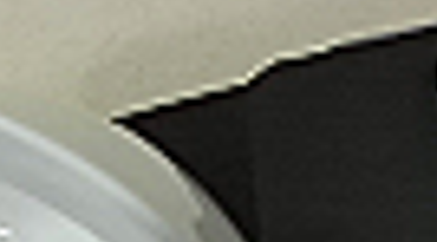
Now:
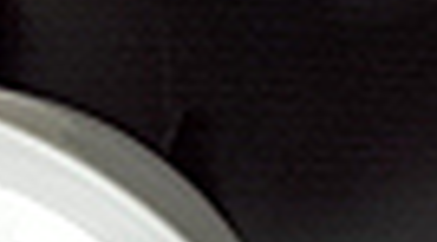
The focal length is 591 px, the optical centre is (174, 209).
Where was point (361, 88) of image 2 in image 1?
out of view
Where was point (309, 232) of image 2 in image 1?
out of view
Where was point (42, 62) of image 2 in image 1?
hidden
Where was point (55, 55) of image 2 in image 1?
hidden
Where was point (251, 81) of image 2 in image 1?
out of view
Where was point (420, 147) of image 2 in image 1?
out of view
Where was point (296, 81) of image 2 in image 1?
out of view
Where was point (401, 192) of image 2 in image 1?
out of view
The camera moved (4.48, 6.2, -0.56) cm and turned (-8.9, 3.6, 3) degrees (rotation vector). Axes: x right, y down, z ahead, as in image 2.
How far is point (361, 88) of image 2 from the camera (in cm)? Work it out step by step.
Match in image 1: out of view, so can't triangulate
Depth ≈ 40.3 cm
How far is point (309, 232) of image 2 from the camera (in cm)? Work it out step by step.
Match in image 1: out of view, so can't triangulate
Depth ≈ 40.5 cm
